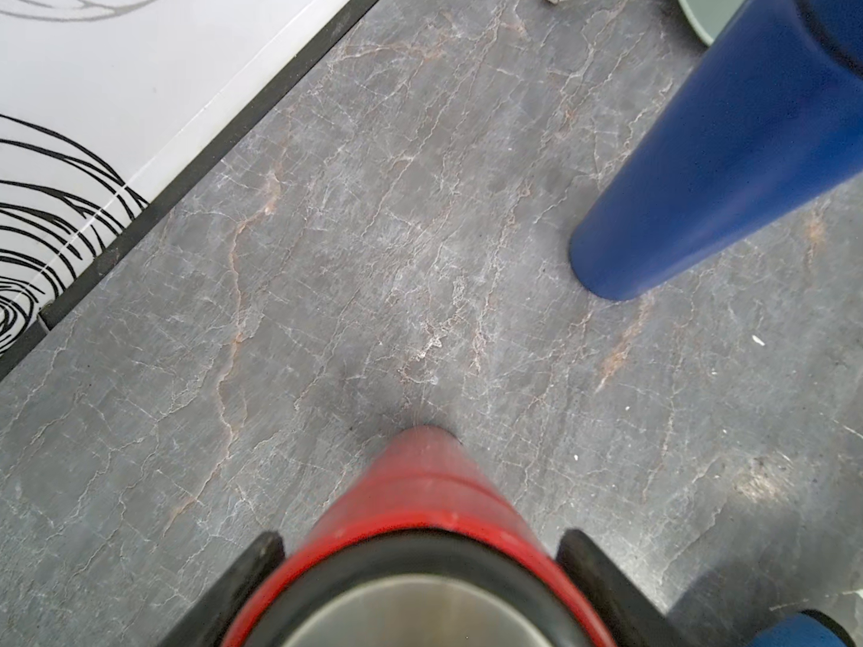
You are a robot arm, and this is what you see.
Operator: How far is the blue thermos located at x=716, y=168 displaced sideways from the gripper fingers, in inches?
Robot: 4.2 inches right, more or less.
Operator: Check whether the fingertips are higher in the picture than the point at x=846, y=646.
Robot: Yes.
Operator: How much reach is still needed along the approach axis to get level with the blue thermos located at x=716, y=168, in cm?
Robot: About 8.8 centimetres along the axis.
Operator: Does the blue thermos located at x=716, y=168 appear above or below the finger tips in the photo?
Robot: In the photo, the blue thermos located at x=716, y=168 is above the finger tips.
